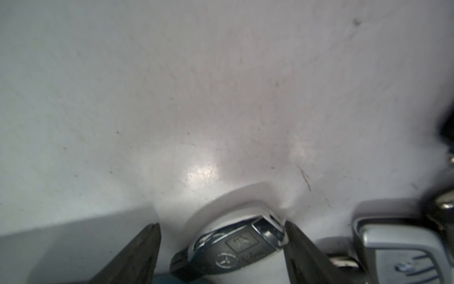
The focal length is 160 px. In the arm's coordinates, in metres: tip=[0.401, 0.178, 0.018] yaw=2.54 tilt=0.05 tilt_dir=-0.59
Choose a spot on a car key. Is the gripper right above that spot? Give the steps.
Car key: at (235, 243)
Where the gripper would land: (223, 232)
Offset right in the picture ≈ 0.007 m
Offset up in the picture ≈ 0.006 m (as if seen from straight overhead; perspective puts the point's pixel below the landing spot)
Picture right, in the arm's axes = (cos(yaw), sin(yaw)) = (cos(2.54), sin(2.54)) = (-0.824, 0.566)
Picture up, in the arm's axes = (-sin(yaw), cos(yaw)) = (-0.566, -0.824)
Move = offset right * picture right + offset up * picture up = 0.007 * (-0.824, 0.566) + 0.006 * (-0.566, -0.824) = (-0.009, -0.001) m
Goal = tip + move = (0.401, 0.178) + (-0.009, -0.001) = (0.392, 0.177) m
Length of the move = sqrt((-0.009)^2 + (-0.001)^2) = 0.009 m
Lined up (within 0.02 m)? 0.009 < 0.02, so yes
